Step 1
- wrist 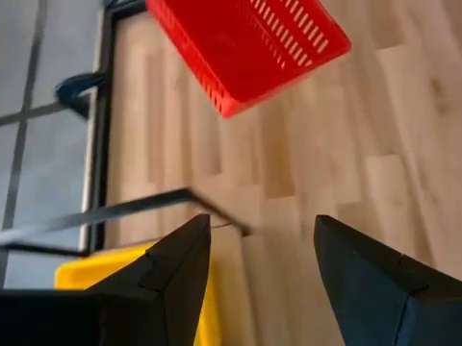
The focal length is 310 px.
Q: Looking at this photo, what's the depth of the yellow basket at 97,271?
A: ~32.1 cm.
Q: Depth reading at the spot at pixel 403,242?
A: ~32.3 cm.
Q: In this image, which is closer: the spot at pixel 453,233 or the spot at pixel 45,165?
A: The spot at pixel 453,233.
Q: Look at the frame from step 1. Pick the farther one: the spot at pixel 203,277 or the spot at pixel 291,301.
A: The spot at pixel 291,301.
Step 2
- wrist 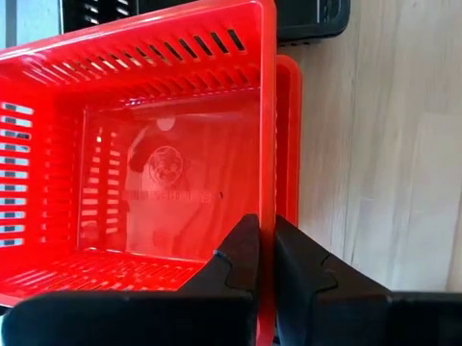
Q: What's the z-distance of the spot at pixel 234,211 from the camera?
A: ~17.5 cm.
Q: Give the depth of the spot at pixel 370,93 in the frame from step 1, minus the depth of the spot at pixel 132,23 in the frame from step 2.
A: 25.0 cm.
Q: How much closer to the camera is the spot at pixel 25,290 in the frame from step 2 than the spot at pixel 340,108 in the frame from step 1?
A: 23.5 cm.
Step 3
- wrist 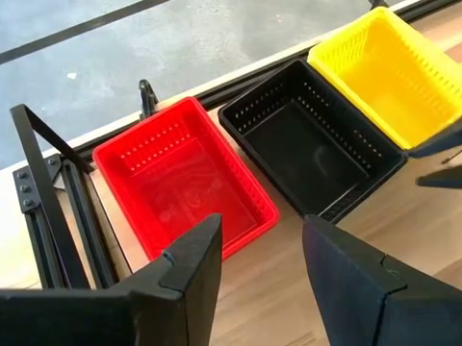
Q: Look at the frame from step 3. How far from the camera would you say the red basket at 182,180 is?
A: ~35.9 cm.
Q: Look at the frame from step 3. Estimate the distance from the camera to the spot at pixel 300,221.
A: ~37.5 cm.
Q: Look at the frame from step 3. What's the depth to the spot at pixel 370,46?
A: ~38.1 cm.
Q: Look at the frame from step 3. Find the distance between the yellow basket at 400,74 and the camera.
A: ~37.7 cm.
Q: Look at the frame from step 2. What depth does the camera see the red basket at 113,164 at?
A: ~20.8 cm.
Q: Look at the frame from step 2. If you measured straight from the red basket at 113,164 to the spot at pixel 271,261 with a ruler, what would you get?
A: ~15.1 cm.
